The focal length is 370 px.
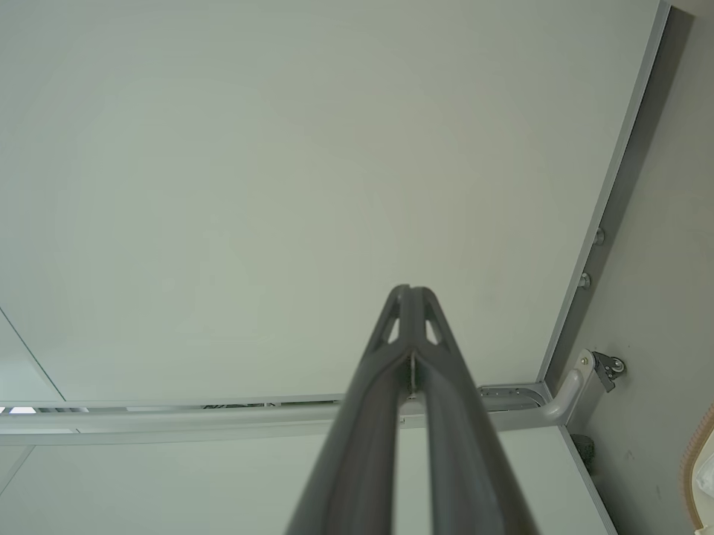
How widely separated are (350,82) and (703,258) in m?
0.579

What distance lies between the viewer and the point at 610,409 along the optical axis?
2.272 ft

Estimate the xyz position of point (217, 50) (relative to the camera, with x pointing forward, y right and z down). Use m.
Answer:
(0.518, -0.191, -0.300)

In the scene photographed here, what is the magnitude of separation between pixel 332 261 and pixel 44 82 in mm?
491

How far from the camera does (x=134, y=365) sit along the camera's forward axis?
831 millimetres

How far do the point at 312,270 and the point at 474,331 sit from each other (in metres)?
0.380

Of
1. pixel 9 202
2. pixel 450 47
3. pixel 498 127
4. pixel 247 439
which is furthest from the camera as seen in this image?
pixel 247 439

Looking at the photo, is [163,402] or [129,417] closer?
[129,417]

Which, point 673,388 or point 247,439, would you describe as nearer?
point 673,388

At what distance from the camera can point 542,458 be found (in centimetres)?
69.1

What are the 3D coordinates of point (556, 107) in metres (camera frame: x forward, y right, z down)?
(0.533, 0.310, -0.250)

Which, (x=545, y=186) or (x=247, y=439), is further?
(x=247, y=439)

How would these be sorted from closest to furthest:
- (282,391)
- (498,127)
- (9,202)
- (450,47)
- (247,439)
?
(450,47) → (498,127) → (9,202) → (247,439) → (282,391)

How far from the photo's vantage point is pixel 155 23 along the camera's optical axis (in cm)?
50.1

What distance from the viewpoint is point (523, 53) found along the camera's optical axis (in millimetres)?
498

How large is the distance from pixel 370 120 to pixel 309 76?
106 millimetres

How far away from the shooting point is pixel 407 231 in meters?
0.660

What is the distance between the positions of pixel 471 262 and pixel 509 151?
0.220m

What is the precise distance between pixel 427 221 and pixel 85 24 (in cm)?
55.9

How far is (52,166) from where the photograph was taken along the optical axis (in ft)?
1.959

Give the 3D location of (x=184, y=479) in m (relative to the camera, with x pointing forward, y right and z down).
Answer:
(0.713, -0.322, 0.399)

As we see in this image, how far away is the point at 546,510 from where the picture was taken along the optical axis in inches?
24.14

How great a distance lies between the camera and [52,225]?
0.651 meters
